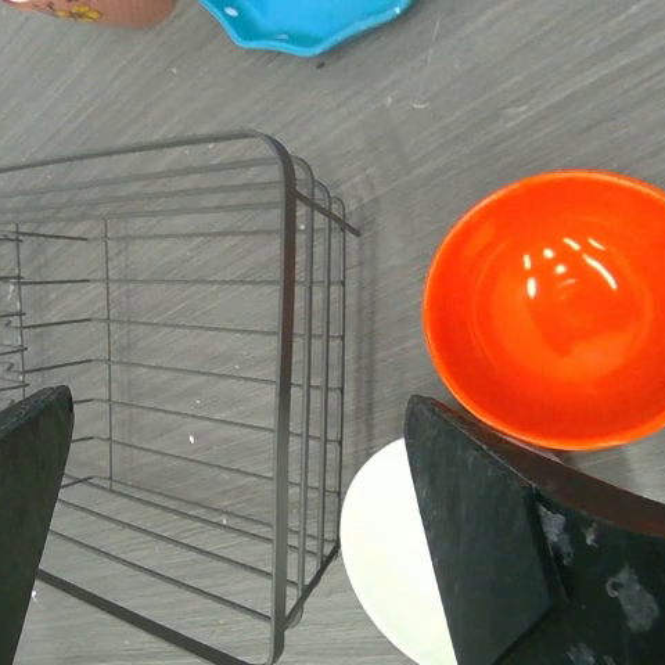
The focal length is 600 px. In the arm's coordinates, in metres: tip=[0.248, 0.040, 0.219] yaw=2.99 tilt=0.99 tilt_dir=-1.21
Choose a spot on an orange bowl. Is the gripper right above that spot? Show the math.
Orange bowl: at (579, 308)
Going straight down, the gripper lands at: (439, 355)
Gap right in the image: about 0.051 m
Gap up in the image: about 0.021 m
Image right, in the arm's axes = (cos(yaw), sin(yaw)) = (cos(2.99), sin(2.99)) = (-0.989, 0.151)
Image up, in the arm's axes = (-sin(yaw), cos(yaw)) = (-0.151, -0.989)
Move = gap right * image right + gap up * image up = 0.051 * (-0.989, 0.151) + 0.021 * (-0.151, -0.989) = (-0.054, -0.013) m
New position = tip + move = (0.248, 0.040) + (-0.054, -0.013) = (0.194, 0.027) m
Length of the move = sqrt((-0.054)^2 + (-0.013)^2) = 0.056 m
Lined up (within 0.02 m)? 0.056 >= 0.02, so no
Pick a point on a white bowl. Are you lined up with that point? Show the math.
White bowl: at (389, 554)
Going straight down, the gripper lands at: (439, 355)
Gap right in the image: about -0.026 m
Gap up in the image: about -0.103 m
Image right, in the arm's axes = (cos(yaw), sin(yaw)) = (cos(2.99), sin(2.99)) = (-0.989, 0.151)
Image up, in the arm's axes = (-sin(yaw), cos(yaw)) = (-0.151, -0.989)
Move = gap right * image right + gap up * image up = -0.026 * (-0.989, 0.151) + (-0.103) * (-0.151, -0.989) = (0.041, 0.098) m
New position = tip + move = (0.248, 0.040) + (0.041, 0.098) = (0.289, 0.138) m
Length of the move = sqrt(0.041^2 + 0.098^2) = 0.106 m
Lined up (within 0.02 m)? 0.106 >= 0.02, so no
